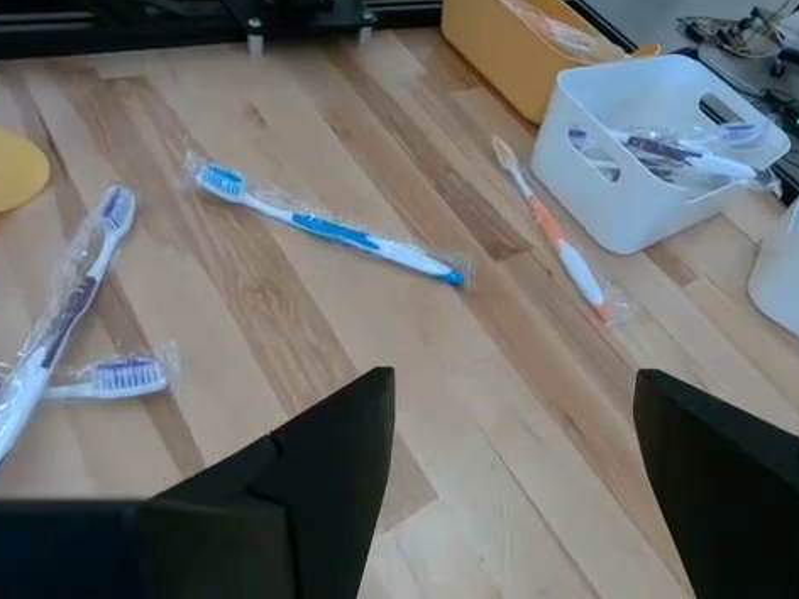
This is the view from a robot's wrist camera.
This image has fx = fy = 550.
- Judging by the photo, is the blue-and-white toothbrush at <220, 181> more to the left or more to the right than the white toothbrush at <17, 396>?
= right
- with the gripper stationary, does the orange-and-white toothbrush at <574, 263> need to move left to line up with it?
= yes
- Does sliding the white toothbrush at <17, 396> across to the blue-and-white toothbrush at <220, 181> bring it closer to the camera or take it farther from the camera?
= farther
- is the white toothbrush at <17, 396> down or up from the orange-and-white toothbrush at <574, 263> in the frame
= down
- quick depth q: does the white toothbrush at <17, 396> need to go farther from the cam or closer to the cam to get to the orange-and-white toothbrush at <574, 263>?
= farther
